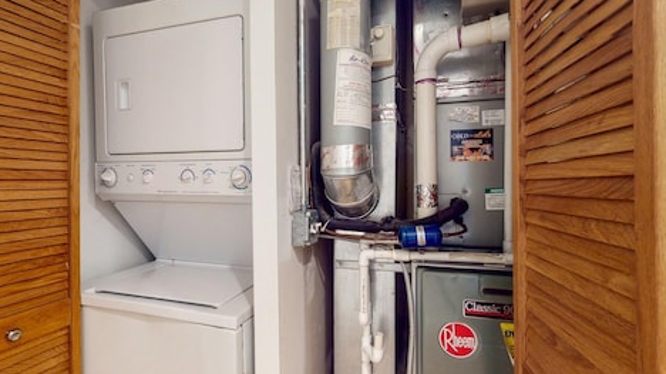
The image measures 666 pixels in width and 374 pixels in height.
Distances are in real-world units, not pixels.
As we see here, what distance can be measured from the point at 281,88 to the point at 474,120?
32.2 inches

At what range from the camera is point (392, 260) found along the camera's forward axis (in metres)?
1.45

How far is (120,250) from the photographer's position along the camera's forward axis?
1.85m

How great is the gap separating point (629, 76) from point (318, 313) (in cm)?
144

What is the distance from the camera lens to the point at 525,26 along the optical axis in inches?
35.8

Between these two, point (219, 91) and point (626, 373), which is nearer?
point (626, 373)

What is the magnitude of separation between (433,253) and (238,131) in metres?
0.89

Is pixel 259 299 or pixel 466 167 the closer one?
pixel 259 299

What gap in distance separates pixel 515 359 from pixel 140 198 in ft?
5.13

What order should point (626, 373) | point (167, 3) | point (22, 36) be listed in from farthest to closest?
point (167, 3) > point (22, 36) > point (626, 373)

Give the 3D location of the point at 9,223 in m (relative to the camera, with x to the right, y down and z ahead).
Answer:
(-1.11, 0.13, 1.22)

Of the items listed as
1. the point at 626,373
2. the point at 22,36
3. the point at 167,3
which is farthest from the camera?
the point at 167,3

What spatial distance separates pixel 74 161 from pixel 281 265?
95 centimetres

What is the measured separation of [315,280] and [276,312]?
0.41 meters

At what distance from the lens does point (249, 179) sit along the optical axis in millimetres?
1432

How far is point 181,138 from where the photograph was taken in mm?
1515

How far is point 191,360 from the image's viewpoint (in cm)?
130

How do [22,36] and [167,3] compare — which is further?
[167,3]

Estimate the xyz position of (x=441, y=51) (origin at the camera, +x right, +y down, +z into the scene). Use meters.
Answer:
(0.43, -0.53, 1.43)

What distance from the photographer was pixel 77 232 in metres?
1.45

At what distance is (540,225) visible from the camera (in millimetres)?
852

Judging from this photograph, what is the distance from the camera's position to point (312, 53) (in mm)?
1608

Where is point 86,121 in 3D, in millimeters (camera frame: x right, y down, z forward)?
(-1172, -311, 1685)
